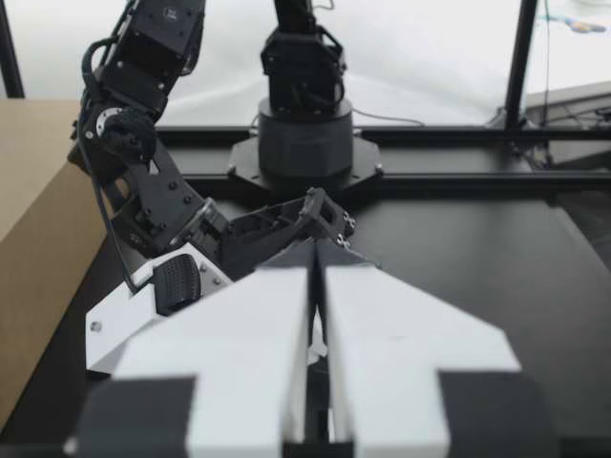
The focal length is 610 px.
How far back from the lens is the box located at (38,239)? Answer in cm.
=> approximately 50.4 centimeters
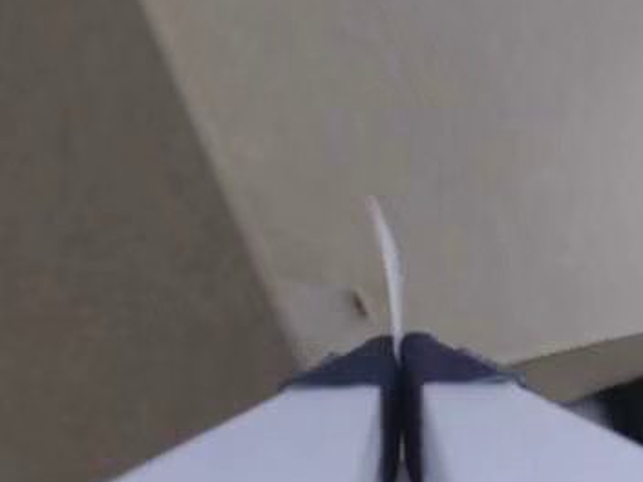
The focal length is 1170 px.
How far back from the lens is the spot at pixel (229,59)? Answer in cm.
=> approximately 19.7 centimeters
